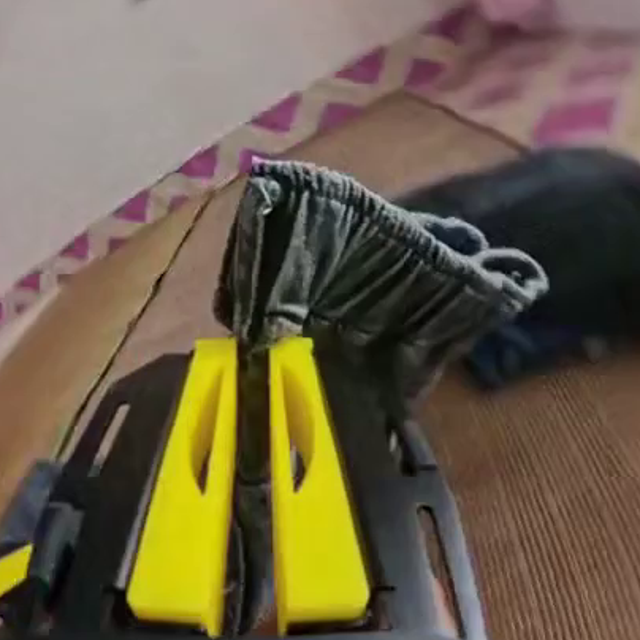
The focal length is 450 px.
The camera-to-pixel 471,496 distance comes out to 13in.
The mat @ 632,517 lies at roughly 10in from the camera.
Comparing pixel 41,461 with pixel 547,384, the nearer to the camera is pixel 547,384.
